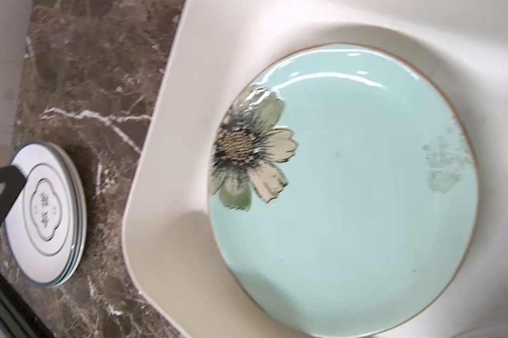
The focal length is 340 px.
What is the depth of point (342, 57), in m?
0.246
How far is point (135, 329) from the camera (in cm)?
40.1
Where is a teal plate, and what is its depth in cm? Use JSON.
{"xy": [342, 239], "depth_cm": 26.3}
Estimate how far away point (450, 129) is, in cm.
21.0
